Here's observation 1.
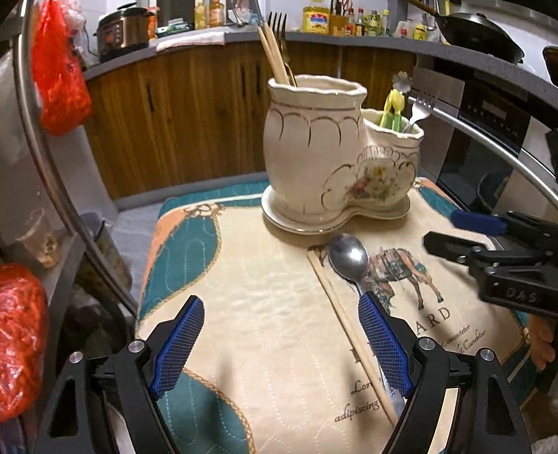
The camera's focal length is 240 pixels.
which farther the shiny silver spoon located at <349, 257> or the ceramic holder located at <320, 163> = shiny silver spoon
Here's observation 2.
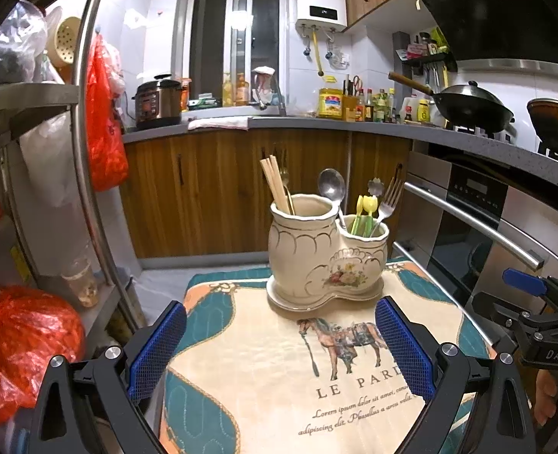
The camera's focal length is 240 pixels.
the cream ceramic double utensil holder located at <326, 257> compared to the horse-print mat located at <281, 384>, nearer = horse-print mat
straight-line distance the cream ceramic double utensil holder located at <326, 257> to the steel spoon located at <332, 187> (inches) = 4.2
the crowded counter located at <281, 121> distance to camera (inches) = 39.2
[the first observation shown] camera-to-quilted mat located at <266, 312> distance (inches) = 7.2
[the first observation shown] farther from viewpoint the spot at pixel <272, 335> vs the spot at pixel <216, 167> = spot at pixel <216, 167>
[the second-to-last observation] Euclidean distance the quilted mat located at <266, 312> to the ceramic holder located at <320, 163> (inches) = 5.0
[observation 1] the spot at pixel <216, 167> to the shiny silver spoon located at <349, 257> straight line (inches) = 39.8
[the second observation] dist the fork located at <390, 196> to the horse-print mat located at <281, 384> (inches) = 11.9
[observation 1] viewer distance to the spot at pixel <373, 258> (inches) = 8.9
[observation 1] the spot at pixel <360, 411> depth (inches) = 4.7
